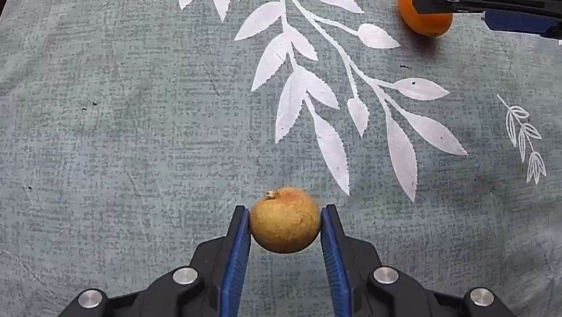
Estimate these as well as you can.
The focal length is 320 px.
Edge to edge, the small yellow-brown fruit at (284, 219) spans 26 millimetres.
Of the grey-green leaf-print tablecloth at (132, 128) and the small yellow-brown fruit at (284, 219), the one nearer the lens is the small yellow-brown fruit.
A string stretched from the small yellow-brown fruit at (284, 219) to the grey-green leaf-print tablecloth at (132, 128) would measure 106 millimetres.
